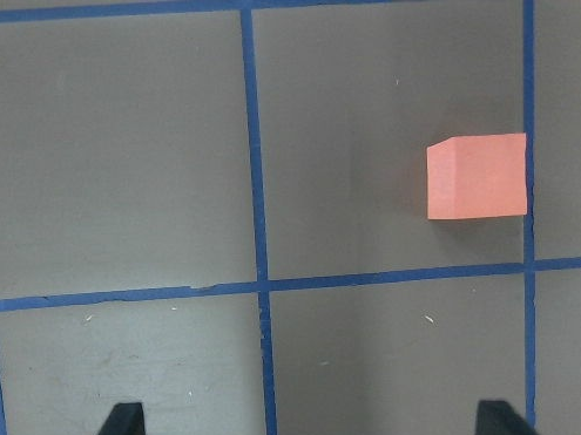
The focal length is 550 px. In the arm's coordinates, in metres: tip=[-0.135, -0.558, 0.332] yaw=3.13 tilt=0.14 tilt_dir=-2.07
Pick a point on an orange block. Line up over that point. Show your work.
Orange block: at (475, 172)
Where the gripper would land: (268, 292)
Error right in the picture ≈ 0.158 m
Error up in the picture ≈ 0.097 m
Picture right, in the arm's axes = (cos(yaw), sin(yaw)) = (cos(3.13), sin(3.13)) = (-1.000, 0.012)
Picture up, in the arm's axes = (-sin(yaw), cos(yaw)) = (-0.012, -1.000)
Move = error right * picture right + error up * picture up = 0.158 * (-1.000, 0.012) + 0.097 * (-0.012, -1.000) = (-0.159, -0.095) m
Target = tip + move = (-0.135, -0.558) + (-0.159, -0.095) = (-0.294, -0.653) m
Distance to move = sqrt((-0.159)^2 + (-0.095)^2) = 0.185 m
Lined up before moving (within 0.02 m)? 0.185 >= 0.02, so no
